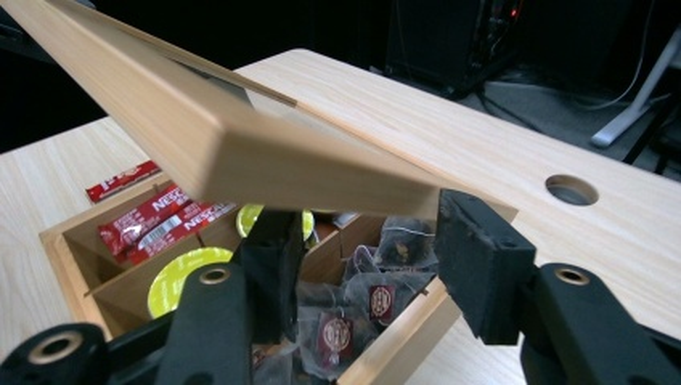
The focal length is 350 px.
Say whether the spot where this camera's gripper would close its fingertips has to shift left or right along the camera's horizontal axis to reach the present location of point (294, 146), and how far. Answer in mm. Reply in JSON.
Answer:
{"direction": "left", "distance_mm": 16}

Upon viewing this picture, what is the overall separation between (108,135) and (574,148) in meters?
0.61

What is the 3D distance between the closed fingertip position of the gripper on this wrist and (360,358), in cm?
9.5

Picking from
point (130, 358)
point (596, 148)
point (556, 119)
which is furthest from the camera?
point (556, 119)

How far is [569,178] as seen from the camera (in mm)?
381

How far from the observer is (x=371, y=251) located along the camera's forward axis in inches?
9.44

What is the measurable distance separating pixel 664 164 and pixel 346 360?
136.2 centimetres

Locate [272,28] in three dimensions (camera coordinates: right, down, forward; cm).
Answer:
(-27.7, -67.4, 142.6)

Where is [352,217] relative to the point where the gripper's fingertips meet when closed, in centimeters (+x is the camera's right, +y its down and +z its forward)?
(0.0, 1.1, 12.9)

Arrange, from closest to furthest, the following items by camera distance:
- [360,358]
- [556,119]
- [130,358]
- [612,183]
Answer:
1. [130,358]
2. [360,358]
3. [612,183]
4. [556,119]

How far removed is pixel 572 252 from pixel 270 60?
1.880 ft

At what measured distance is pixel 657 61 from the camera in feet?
4.80

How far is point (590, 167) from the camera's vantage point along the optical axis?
39.1cm

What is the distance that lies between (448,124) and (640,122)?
5.553ft

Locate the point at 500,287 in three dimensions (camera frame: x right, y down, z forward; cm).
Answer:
(3.3, 2.0, 7.2)

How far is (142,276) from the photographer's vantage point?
0.726 ft

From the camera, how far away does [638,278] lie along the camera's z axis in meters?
0.28

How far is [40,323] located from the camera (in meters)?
0.27

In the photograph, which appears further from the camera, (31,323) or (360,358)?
(31,323)

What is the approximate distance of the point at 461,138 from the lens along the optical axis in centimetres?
44.1

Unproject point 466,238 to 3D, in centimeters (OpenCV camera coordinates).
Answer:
(3.0, 1.1, 8.2)

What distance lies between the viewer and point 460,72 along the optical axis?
66.45 inches

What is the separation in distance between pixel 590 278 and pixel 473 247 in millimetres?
22

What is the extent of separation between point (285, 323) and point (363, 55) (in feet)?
5.62

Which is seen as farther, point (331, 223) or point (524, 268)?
point (331, 223)

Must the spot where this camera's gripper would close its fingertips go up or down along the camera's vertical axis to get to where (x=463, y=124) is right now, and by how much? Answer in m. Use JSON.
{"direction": "up", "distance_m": 0.097}

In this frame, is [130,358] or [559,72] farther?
[559,72]
